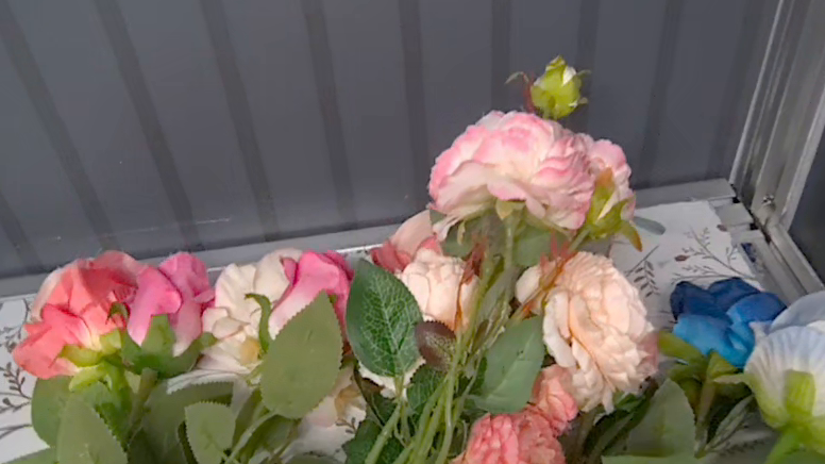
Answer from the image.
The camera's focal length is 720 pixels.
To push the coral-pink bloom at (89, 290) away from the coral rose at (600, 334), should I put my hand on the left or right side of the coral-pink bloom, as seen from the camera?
right

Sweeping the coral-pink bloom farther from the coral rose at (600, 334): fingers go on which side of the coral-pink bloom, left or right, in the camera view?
right

